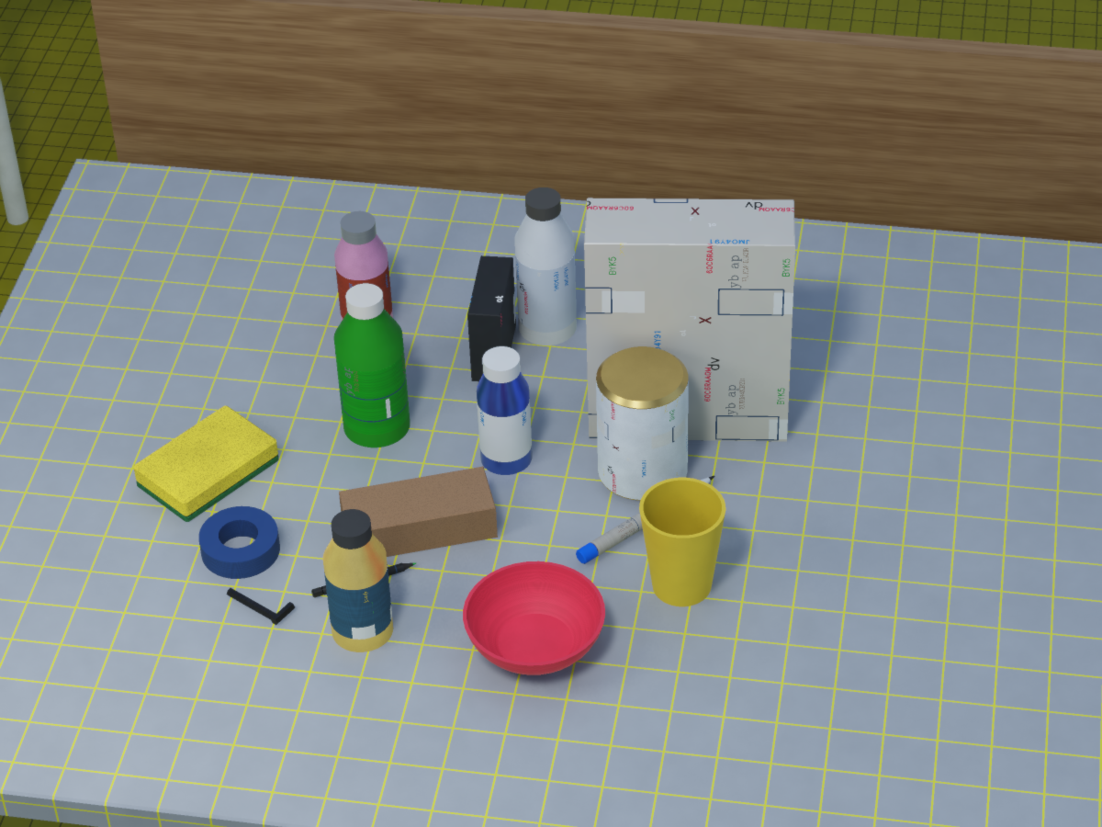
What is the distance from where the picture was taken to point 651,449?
2167 millimetres

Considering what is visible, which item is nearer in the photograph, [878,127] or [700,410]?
[700,410]

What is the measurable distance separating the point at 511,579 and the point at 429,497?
108mm

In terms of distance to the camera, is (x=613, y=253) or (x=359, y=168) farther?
(x=359, y=168)

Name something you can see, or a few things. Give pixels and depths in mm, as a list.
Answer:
- bottle (503, 413): 2190 mm
- box (491, 310): 2274 mm

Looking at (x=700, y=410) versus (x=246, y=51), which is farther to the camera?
(x=246, y=51)

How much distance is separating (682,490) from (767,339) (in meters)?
0.16

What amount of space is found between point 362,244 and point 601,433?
0.939 ft

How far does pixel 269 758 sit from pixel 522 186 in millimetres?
832

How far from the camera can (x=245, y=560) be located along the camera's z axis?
2.15 m

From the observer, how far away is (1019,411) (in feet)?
7.47

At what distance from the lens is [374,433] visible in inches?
88.75

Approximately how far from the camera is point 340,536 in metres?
2.02

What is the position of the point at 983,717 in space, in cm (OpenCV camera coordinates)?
(32.6, 22.8, 203.0)

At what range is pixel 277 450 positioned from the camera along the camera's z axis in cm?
225.1

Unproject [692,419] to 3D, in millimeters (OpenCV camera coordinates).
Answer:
(118, 5, 2245)

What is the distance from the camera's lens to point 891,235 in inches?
96.63

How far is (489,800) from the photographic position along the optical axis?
198.4 cm
